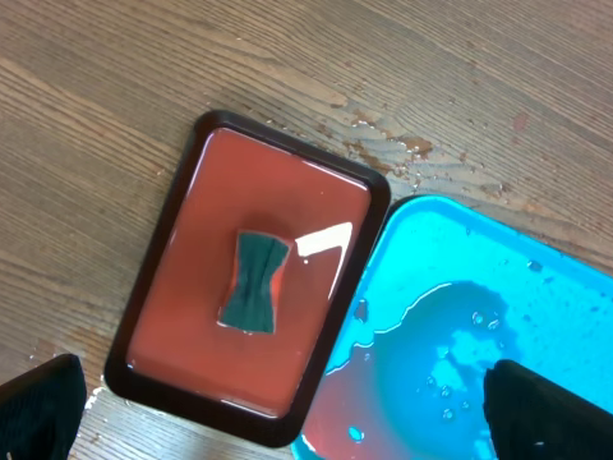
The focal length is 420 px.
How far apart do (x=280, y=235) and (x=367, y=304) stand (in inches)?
4.39

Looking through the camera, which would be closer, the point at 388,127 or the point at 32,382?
the point at 32,382

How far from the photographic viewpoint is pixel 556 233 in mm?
440

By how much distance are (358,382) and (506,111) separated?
31.3 centimetres

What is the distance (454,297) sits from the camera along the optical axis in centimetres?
42.8

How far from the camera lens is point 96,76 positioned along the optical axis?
1.263 ft

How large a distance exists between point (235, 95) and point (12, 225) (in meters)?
0.248

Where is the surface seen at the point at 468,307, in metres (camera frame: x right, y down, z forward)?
(0.164, 0.079, 0.430)

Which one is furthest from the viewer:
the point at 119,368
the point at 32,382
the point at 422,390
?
the point at 422,390

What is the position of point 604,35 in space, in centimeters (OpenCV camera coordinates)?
(30.5, -20.0, 43.7)

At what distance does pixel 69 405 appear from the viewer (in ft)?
0.282

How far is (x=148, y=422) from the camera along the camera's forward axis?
1.318 feet

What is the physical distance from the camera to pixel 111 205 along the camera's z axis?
1.277ft

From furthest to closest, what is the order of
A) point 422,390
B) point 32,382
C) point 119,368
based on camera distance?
1. point 422,390
2. point 119,368
3. point 32,382

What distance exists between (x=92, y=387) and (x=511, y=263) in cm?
43.8

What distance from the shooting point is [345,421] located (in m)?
0.423

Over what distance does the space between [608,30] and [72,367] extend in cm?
55.4

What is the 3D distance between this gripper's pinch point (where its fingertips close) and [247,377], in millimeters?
337

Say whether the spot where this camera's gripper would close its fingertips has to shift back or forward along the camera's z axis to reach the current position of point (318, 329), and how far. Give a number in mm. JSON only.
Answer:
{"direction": "forward", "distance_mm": 319}

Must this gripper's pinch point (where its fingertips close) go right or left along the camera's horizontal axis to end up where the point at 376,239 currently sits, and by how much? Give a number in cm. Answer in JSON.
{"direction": "right", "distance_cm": 7.3}

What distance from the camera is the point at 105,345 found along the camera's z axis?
39.4 cm

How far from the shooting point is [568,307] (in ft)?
1.447

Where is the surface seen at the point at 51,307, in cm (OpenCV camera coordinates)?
(-24.6, 7.5, 38.6)

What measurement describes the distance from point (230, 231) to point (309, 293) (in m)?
0.098

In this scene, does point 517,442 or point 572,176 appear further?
point 572,176

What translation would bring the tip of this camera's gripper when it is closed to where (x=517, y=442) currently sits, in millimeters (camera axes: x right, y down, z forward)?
(49, 10, -9)

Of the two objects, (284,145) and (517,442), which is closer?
(517,442)
